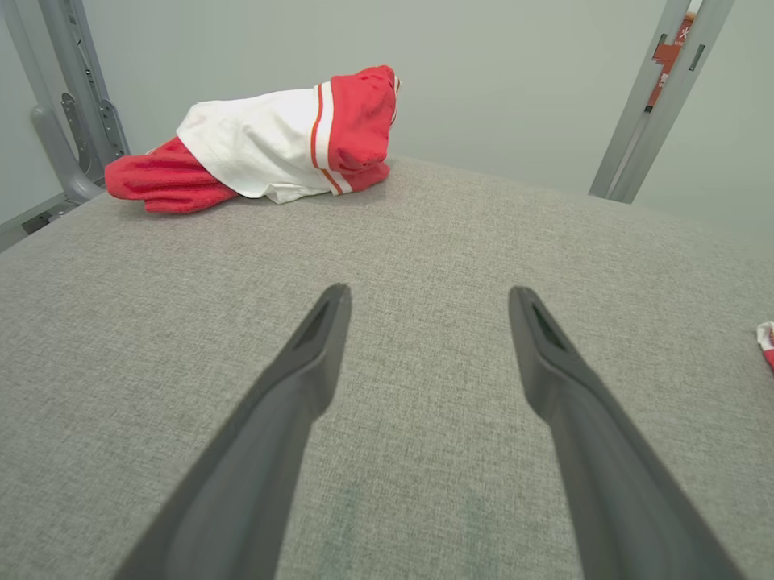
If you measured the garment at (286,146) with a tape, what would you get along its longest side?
21.8 cm
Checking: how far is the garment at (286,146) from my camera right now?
28.9 cm
